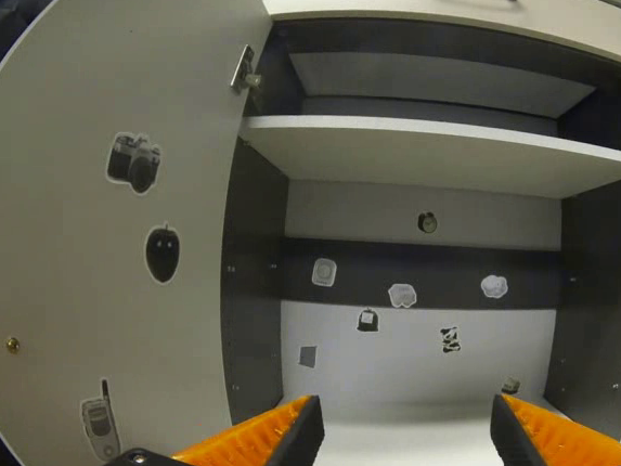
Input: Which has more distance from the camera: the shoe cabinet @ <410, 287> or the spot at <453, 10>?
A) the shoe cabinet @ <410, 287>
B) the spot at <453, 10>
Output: A
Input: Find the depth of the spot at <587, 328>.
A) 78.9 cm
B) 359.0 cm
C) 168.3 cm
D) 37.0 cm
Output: D
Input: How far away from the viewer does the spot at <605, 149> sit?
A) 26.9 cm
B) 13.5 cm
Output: A
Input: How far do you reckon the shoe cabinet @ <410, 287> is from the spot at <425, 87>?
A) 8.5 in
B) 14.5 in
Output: B
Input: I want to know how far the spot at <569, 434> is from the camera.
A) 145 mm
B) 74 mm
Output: B
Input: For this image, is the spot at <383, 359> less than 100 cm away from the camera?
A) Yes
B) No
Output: A
